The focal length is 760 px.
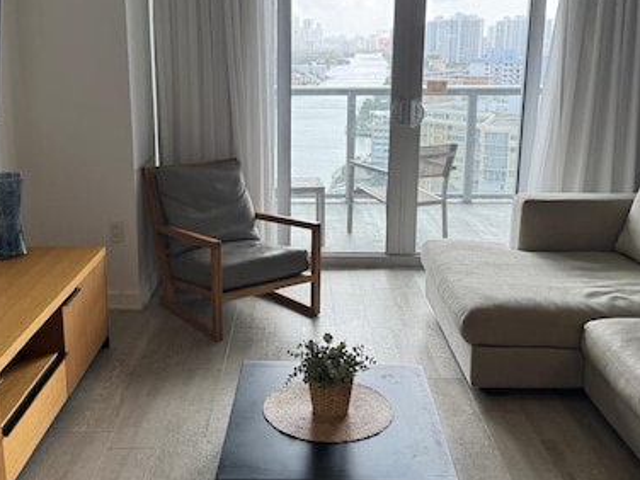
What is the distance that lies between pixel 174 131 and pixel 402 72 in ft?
4.63

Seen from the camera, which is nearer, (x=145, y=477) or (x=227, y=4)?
(x=145, y=477)

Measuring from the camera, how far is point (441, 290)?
11.4 ft

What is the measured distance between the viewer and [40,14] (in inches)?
147

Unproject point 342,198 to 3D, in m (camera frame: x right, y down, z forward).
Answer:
(0.14, -0.27, 4.88)

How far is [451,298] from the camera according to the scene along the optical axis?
130 inches

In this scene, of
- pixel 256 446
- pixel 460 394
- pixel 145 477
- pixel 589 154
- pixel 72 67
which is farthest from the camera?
pixel 589 154

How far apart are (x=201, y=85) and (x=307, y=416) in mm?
2617

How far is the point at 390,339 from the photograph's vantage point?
3747mm

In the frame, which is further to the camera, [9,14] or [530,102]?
[530,102]

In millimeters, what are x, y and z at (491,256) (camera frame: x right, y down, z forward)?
(817, 75, 3693)

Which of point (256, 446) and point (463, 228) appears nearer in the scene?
point (256, 446)

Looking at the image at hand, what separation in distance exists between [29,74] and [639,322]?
3039 millimetres

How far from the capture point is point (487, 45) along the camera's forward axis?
15.1 feet

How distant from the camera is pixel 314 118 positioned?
4708mm

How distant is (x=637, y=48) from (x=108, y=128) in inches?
117

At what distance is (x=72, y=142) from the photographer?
12.7 feet

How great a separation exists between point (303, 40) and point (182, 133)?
929 millimetres

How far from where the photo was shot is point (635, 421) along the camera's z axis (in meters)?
2.65

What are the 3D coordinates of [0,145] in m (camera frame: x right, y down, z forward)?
(-1.51, -0.45, 3.54)

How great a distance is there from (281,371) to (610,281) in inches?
62.6

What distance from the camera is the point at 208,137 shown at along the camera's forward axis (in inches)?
176

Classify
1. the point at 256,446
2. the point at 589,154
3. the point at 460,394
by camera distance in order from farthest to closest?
the point at 589,154 → the point at 460,394 → the point at 256,446
